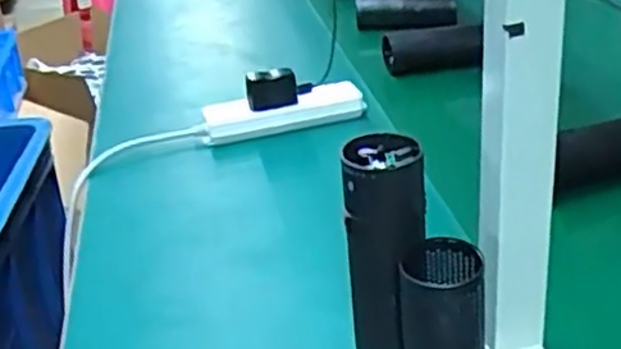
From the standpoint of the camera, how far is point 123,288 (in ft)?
2.35

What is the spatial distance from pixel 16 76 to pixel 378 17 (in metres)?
1.04

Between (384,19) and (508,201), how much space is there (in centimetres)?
80.7

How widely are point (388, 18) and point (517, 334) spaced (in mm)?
810

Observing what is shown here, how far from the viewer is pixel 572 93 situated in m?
1.49

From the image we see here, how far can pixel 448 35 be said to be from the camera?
1.08 metres

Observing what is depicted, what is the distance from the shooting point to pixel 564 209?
78.4cm

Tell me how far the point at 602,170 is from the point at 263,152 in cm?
37.3

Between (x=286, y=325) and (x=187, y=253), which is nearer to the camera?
(x=286, y=325)

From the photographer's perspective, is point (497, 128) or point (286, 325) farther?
point (286, 325)

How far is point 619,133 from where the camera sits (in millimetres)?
800

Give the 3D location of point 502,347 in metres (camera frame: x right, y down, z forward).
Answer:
(0.135, 0.122, 0.568)

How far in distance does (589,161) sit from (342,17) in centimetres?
58.5

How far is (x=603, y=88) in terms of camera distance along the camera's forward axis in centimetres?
149.7

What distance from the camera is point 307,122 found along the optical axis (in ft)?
3.09

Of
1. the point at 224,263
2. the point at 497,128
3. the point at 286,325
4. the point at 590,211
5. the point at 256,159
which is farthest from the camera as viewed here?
the point at 256,159

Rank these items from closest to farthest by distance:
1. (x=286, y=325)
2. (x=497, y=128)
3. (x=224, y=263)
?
(x=497, y=128), (x=286, y=325), (x=224, y=263)

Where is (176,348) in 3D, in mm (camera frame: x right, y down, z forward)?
(-102, 133, 638)

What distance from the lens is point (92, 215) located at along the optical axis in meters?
0.85

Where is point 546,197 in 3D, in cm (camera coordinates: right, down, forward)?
(15.5, 1.5, 52.5)

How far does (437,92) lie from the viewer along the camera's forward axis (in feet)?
3.73

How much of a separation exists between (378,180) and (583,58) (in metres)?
1.14

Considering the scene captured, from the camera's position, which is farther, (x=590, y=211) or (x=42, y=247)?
(x=42, y=247)
